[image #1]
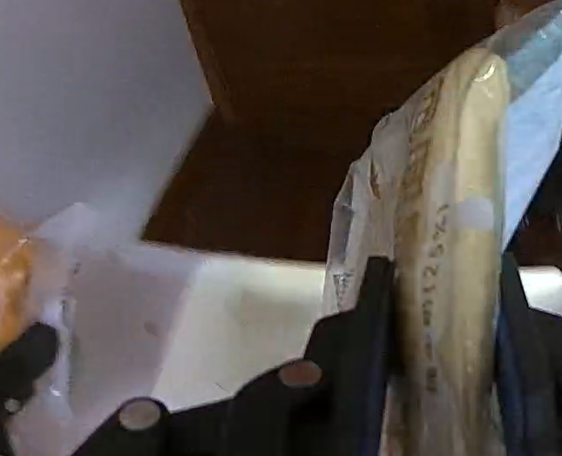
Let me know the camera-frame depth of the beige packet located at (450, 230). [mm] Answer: ~92 millimetres
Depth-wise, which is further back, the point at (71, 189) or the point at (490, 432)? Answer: The point at (71, 189)
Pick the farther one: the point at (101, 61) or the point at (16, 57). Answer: The point at (101, 61)
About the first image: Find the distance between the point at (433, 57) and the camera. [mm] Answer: ~1389 millimetres
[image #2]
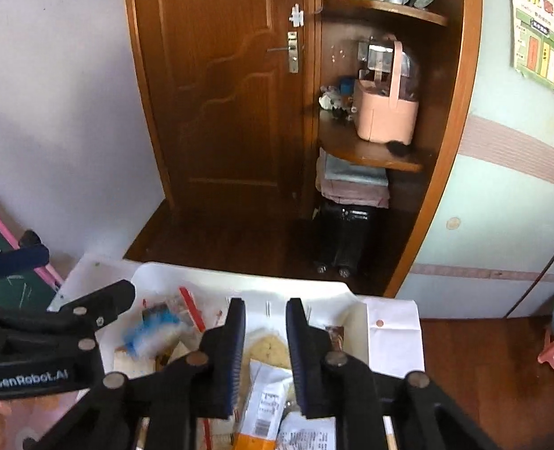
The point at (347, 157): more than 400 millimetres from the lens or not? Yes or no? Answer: Yes
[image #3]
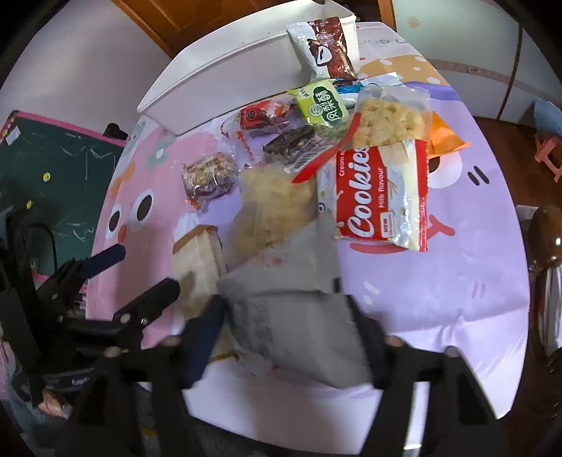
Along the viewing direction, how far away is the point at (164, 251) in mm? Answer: ~222 millimetres
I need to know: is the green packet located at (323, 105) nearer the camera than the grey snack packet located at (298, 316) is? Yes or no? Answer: No
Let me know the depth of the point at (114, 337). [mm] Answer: ~83 millimetres
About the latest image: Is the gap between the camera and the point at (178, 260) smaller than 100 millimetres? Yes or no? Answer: No
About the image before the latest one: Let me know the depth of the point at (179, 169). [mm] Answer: ~1516 millimetres
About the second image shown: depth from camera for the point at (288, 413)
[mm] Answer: ~233 millimetres
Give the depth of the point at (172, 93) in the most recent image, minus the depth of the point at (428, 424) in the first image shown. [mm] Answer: 108 millimetres
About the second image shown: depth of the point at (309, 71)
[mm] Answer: ~1055 millimetres
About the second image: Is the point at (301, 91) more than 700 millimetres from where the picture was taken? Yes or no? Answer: Yes
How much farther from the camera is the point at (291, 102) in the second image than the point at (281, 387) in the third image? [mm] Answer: 1034 millimetres
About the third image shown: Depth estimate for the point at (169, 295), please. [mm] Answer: ~127 millimetres
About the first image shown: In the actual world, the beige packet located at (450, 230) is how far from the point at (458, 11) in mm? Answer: ~1354 millimetres
